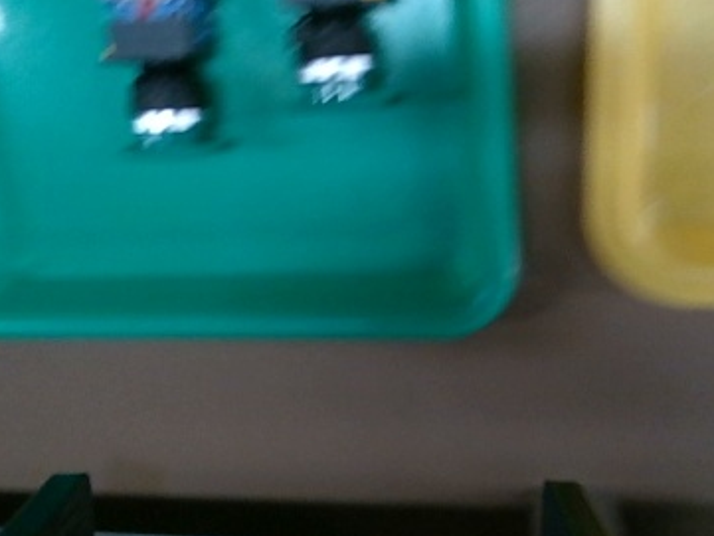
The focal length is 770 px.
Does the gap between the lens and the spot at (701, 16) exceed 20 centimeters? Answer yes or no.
Yes
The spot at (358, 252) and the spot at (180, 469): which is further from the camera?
Of the spot at (358, 252) and the spot at (180, 469), the one farther from the camera is the spot at (180, 469).
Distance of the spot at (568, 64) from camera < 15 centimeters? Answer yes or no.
No
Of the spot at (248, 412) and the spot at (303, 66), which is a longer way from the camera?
In terms of distance to the camera, between the spot at (248, 412) and the spot at (303, 66) the larger belongs to the spot at (248, 412).
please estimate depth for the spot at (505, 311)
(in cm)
The distance from the camera to the spot at (505, 311) is 31.6 centimeters.
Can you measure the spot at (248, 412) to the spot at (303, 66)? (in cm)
The straight-line distance between the spot at (248, 412) and the spot at (303, 66) is 16.3 centimeters.
